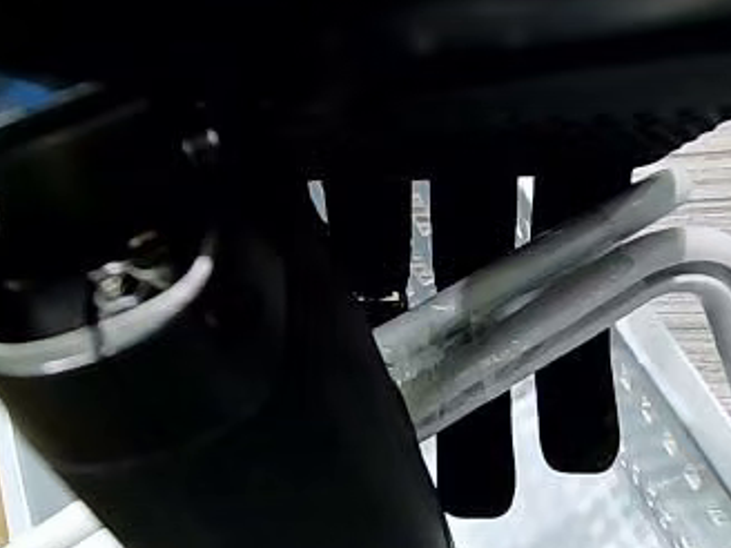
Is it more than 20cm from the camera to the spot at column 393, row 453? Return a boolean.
false
